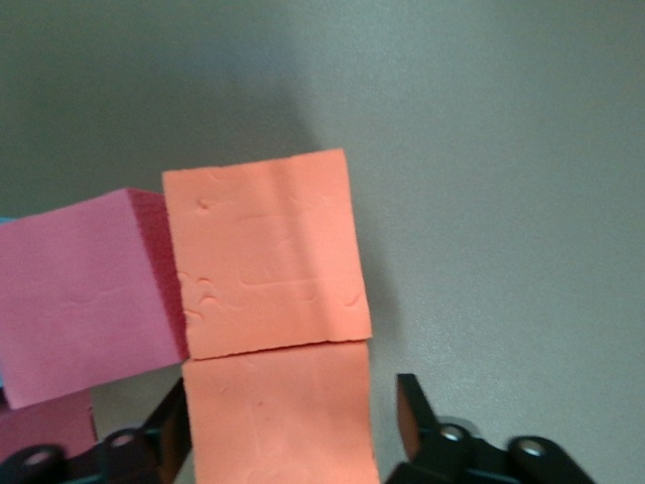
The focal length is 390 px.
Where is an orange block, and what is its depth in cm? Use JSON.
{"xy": [284, 429], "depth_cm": 12.4}
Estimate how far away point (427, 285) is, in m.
0.183
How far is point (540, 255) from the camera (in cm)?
18.2
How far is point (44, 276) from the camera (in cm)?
12.2
